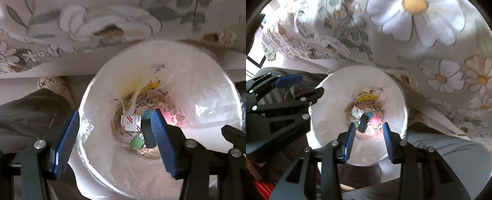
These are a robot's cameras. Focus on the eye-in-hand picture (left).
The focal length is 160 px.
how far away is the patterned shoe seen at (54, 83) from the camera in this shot 47.2 centimetres.
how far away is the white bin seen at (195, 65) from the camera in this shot 25.4 centimetres.
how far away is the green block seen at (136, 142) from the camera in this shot 45.9 centimetres.
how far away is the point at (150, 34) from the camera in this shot 14.0 centimetres.
